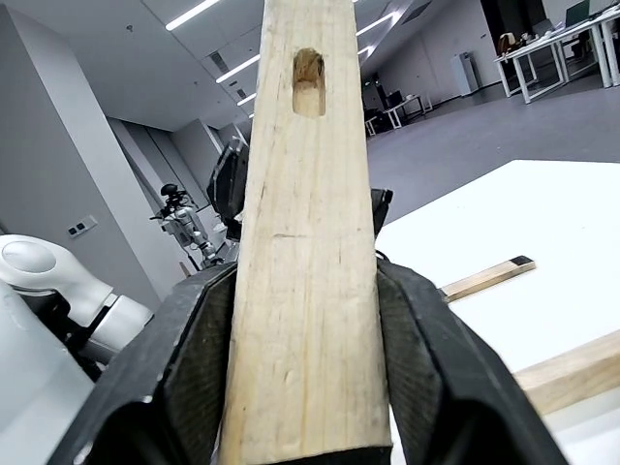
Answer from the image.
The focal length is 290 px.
| the point at (336, 253) camera distance (millimeters) | 85 |
| real distance the point at (336, 253) to the point at (336, 48) (millimeters) | 79 |
| depth to the point at (404, 446) (millimeters) | 65 |
